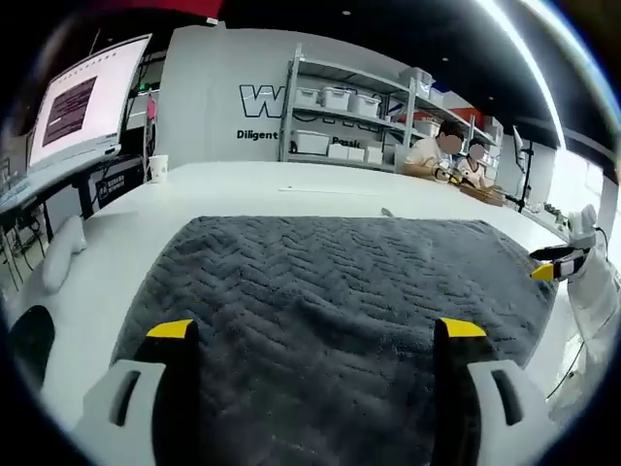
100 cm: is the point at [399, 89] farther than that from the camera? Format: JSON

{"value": true}

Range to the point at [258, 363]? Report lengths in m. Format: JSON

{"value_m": 0.102}

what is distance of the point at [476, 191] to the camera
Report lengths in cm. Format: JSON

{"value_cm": 99.8}

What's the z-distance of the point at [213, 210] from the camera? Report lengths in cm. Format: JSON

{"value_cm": 32.5}

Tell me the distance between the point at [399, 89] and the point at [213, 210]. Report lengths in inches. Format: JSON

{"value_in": 113.4}

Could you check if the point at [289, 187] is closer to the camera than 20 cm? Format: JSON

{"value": false}

